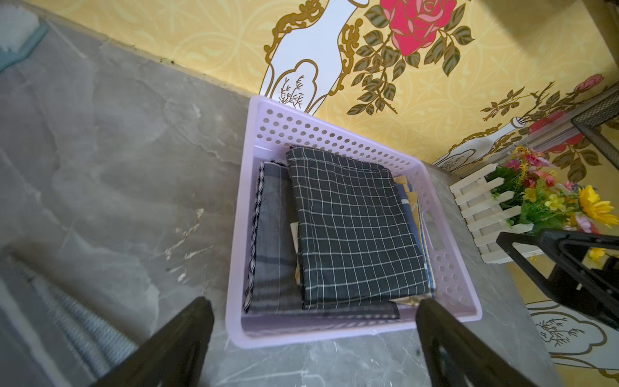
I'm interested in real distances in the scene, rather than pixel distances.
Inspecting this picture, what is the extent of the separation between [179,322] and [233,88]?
0.394 meters

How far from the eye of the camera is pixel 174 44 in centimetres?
34.1

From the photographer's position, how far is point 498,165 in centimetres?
54.0

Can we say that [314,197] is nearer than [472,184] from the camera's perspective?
Yes

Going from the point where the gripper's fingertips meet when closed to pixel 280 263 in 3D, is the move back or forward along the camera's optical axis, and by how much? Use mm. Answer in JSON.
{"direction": "forward", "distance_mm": 164}

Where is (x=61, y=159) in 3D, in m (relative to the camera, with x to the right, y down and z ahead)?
(-0.250, -0.026, 0.216)

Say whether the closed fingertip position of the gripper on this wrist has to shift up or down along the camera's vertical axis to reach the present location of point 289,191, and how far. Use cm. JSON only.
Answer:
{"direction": "up", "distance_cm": 4.6}

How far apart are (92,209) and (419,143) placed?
2.155ft

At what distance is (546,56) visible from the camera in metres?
0.420

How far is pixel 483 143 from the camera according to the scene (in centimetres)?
62.0

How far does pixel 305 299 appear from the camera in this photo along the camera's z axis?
22.7cm

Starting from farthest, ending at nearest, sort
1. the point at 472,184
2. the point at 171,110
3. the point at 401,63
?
the point at 472,184 > the point at 401,63 > the point at 171,110

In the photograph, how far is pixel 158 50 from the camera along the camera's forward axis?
0.346 meters

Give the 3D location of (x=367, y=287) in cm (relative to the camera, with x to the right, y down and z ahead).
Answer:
(7.0, 11.6, 26.8)

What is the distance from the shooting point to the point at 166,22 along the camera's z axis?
1.040ft

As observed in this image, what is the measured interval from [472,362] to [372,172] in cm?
33.4

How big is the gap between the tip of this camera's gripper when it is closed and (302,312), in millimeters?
172

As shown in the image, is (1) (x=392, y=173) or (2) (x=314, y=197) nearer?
(2) (x=314, y=197)

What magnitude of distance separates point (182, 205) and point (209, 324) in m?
0.192

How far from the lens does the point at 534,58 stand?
16.64 inches

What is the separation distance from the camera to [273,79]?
40.7 cm

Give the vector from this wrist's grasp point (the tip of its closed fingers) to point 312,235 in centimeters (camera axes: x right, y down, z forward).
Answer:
(0.1, 0.3, 16.0)

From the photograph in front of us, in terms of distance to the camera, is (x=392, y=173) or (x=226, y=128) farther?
(x=392, y=173)

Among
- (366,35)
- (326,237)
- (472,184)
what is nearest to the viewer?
(326,237)

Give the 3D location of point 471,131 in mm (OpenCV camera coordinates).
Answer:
(427, -140, 575)

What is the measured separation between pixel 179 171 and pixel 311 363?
262 mm

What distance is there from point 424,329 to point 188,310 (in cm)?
9.6
